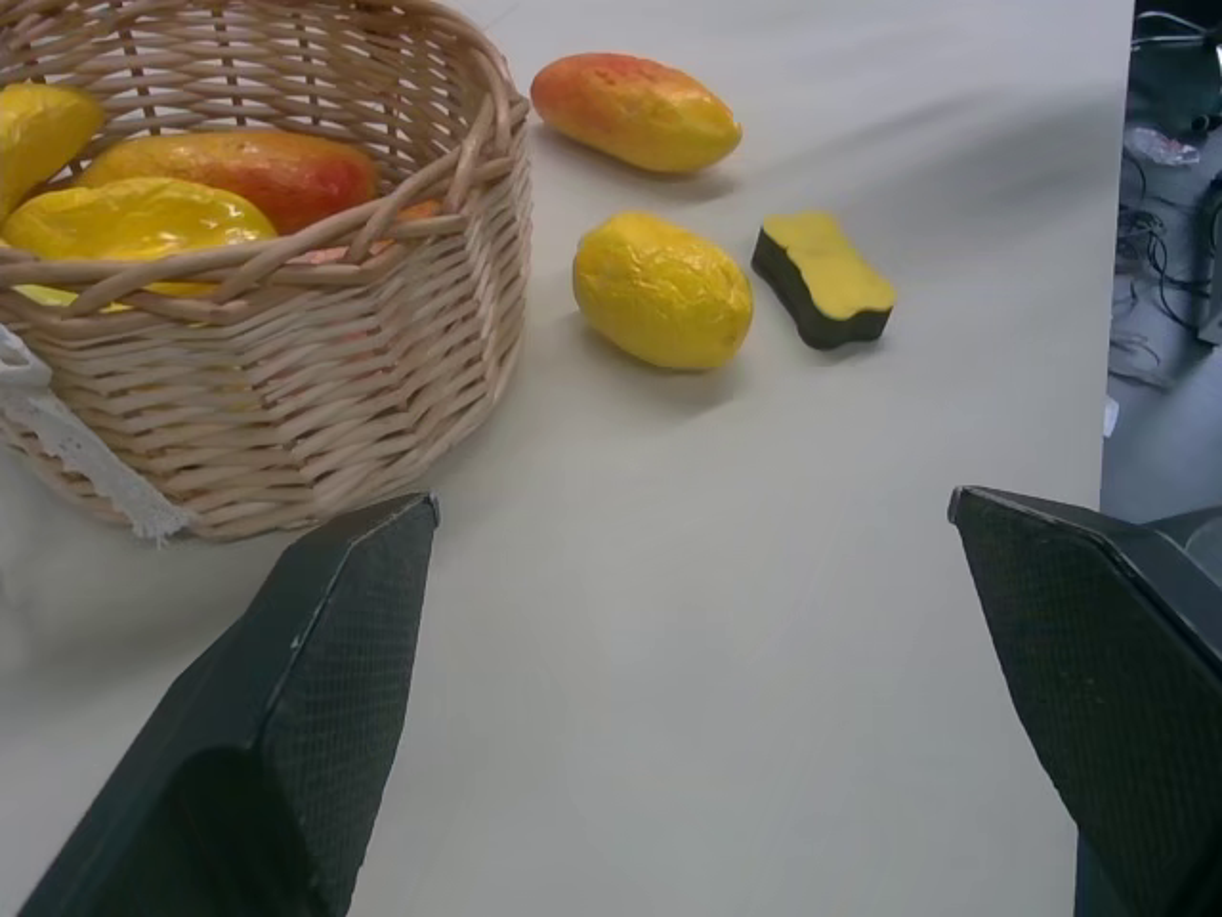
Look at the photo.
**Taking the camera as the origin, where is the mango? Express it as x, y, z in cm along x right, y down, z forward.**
(1.3, -17.0, 36.2)

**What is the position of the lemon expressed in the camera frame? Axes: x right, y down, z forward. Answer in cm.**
(1.7, -6.0, 26.6)

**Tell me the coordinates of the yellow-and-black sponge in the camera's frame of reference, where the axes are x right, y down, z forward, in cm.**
(8.9, -6.7, 30.3)

